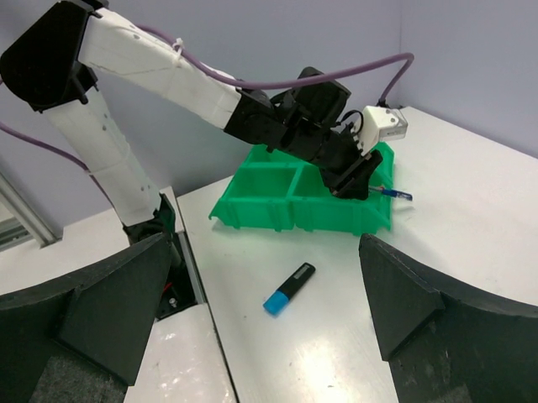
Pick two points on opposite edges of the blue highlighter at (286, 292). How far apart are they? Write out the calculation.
Real size ≈ 10.5 cm
Edges: (267, 311), (313, 266)
Size in the image = sqrt((313 - 267)^2 + (311 - 266)^2) = 64 px
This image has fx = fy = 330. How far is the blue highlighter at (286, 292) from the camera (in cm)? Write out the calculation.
Distance = focal length * real size / size in the image = 330 * 10.5 / 64 = 54.1 cm
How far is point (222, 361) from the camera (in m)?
0.45
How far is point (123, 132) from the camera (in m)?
0.72
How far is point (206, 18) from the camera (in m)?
0.68
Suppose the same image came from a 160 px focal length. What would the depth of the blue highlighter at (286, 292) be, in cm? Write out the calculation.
Distance = focal length * real size / size in the image = 160 * 10.5 / 64 = 26.2 cm
